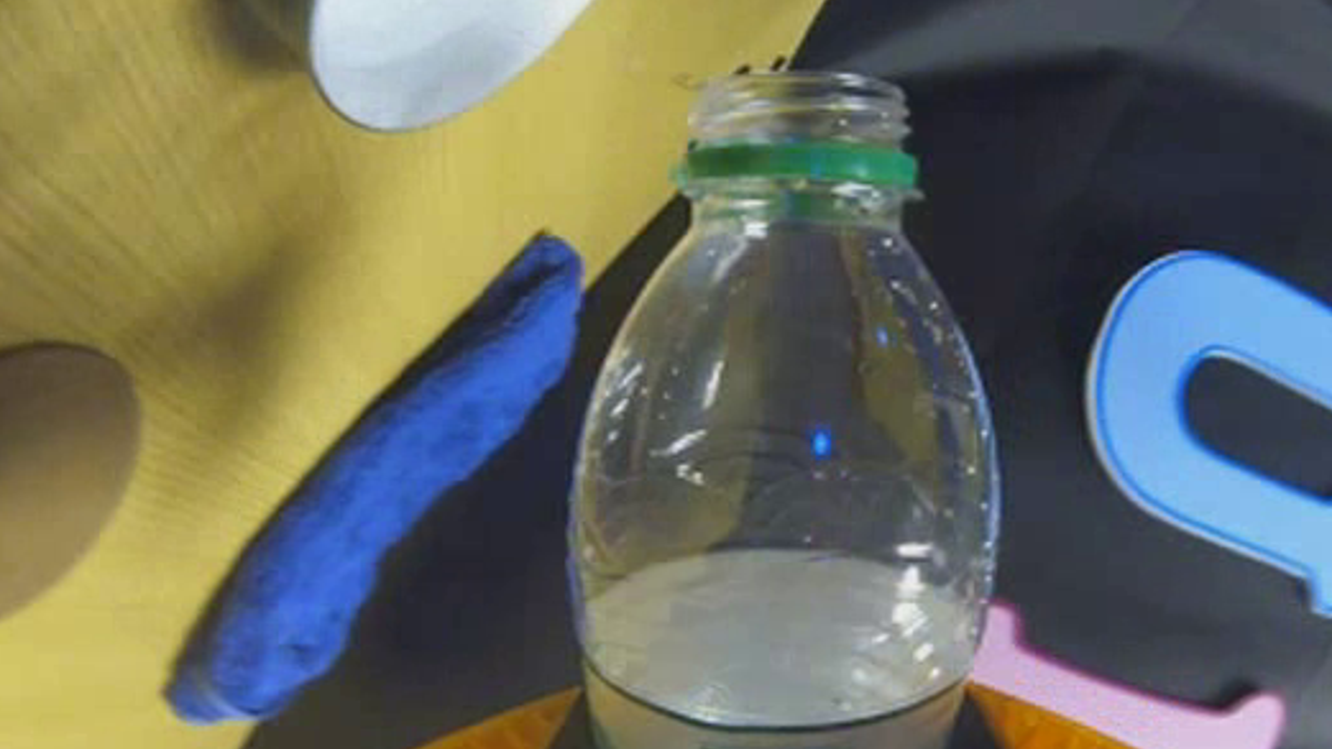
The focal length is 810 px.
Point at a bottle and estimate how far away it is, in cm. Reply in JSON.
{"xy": [786, 458], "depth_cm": 9.9}
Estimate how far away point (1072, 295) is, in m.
0.493
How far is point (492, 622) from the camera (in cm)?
48.2
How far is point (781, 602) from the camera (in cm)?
10.1
